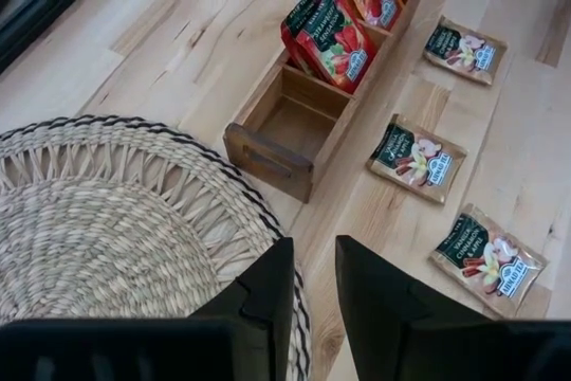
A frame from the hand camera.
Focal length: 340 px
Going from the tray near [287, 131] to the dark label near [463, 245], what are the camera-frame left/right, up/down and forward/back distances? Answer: 14.5 cm right, then 9.8 cm down, then 2.9 cm back
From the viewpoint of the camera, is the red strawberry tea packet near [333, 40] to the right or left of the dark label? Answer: Left
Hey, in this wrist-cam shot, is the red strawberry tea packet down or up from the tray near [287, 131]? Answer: Up
